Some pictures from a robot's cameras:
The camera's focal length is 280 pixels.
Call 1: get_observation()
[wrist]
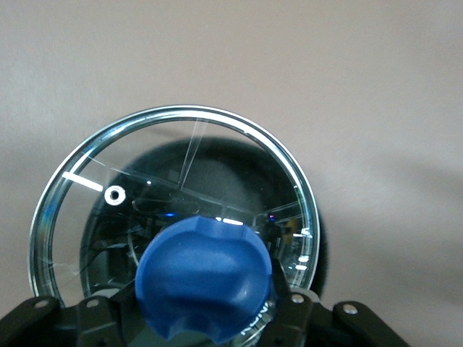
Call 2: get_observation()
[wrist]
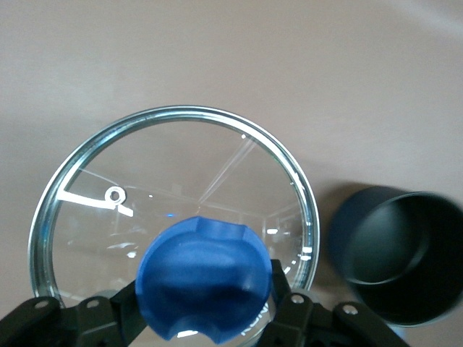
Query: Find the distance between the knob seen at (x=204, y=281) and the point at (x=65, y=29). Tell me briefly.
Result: Close to 38.1 centimetres.
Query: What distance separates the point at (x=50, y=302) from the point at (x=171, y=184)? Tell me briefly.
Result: 27.8 centimetres or so.
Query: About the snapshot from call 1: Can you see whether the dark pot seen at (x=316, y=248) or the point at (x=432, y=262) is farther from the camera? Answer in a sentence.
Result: The point at (x=432, y=262) is more distant.
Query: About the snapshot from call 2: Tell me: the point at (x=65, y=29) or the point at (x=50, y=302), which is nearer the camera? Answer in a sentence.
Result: The point at (x=50, y=302) sits closer.
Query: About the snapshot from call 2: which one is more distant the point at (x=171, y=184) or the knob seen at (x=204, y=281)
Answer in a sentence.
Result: It would be the point at (x=171, y=184).
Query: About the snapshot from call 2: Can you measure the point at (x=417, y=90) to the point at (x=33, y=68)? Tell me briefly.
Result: Close to 51.6 centimetres.
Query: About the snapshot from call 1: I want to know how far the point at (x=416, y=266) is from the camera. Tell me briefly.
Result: About 29.6 centimetres.
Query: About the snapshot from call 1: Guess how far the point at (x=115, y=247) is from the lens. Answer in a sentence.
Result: It's roughly 19.1 centimetres from the lens.
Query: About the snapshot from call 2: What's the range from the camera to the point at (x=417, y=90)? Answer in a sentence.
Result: The camera is 39.0 centimetres from the point at (x=417, y=90).
